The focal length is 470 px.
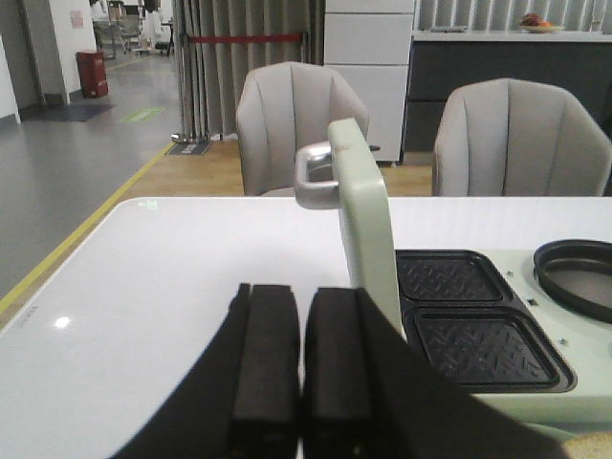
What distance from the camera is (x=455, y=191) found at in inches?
53.18

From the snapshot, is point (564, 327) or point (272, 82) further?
point (272, 82)

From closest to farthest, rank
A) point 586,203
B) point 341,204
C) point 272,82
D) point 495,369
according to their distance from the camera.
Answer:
1. point 341,204
2. point 495,369
3. point 586,203
4. point 272,82

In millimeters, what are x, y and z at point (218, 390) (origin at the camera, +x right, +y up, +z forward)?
(-14, -29, 75)

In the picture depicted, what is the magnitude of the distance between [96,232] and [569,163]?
1216 millimetres

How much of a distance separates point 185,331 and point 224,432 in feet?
1.716

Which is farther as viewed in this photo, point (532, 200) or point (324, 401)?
point (532, 200)

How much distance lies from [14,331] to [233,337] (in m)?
0.579

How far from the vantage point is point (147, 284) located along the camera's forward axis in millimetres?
650

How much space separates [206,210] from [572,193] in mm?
1029

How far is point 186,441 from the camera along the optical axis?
2.51 inches

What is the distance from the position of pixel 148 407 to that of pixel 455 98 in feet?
3.928

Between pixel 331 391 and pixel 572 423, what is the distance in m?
0.444

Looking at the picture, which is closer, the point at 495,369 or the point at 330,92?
the point at 495,369

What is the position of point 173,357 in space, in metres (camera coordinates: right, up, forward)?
(-0.146, -0.163, 0.517)

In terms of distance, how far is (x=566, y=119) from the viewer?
4.330 ft

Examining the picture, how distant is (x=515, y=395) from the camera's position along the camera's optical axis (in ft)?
1.278

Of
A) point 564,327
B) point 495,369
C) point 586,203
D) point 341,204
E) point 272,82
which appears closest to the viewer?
point 341,204

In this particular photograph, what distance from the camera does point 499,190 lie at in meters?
1.412

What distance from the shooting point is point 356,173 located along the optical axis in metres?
0.355

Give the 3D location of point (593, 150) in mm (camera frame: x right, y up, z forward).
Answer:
(769, 155, 1271)

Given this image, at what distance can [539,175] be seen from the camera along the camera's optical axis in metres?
1.367

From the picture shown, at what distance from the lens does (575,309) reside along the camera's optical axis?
1.614 feet
